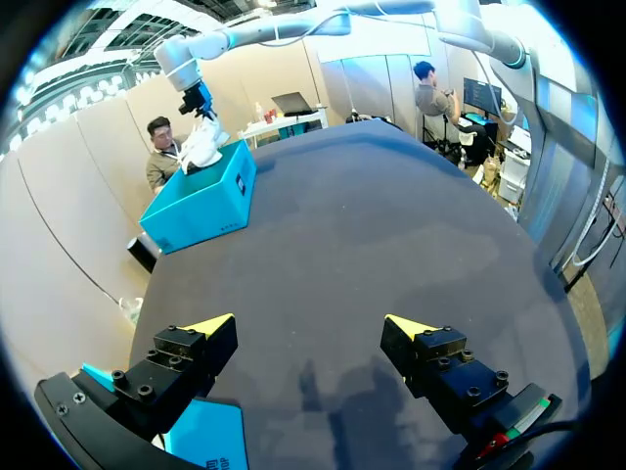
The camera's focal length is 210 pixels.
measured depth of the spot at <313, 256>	392 millimeters.
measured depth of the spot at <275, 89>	1817 millimeters.
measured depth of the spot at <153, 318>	363 millimeters.
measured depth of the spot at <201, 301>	374 millimeters.
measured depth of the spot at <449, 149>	1725 millimeters.
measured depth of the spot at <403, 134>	733 millimeters.
